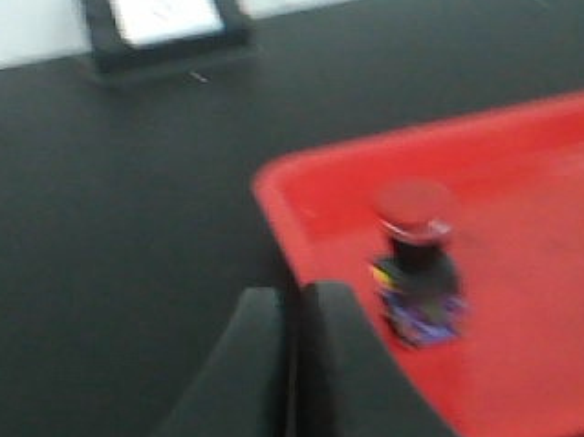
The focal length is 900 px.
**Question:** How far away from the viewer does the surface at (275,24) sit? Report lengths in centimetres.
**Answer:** 88.1 cm

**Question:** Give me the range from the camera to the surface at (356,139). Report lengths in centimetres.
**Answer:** 65.9 cm

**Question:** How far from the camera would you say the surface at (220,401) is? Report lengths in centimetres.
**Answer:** 8.9 cm

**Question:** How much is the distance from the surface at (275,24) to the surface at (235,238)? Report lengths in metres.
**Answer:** 0.378 m

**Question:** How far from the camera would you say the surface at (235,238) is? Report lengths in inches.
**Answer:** 22.2 in

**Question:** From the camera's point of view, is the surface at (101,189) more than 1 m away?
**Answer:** nope

